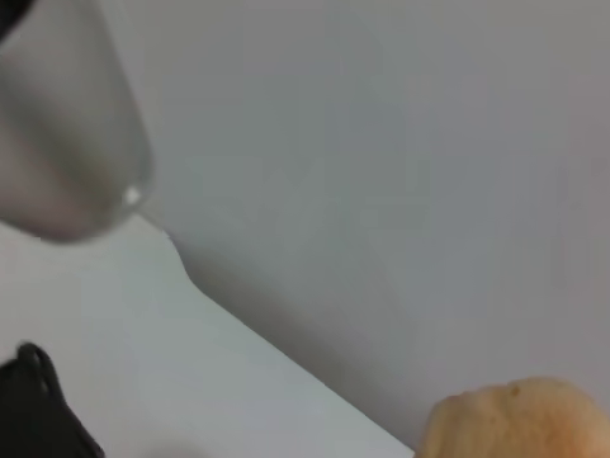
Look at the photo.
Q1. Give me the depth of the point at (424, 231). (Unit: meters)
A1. 0.426 meters

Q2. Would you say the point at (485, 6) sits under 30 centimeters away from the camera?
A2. no

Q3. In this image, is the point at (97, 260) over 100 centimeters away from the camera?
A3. no

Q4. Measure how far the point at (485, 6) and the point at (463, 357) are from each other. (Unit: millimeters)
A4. 199 millimeters

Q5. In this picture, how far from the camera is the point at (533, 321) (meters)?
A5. 0.409 meters

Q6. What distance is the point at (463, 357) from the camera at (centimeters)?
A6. 44.6 centimeters

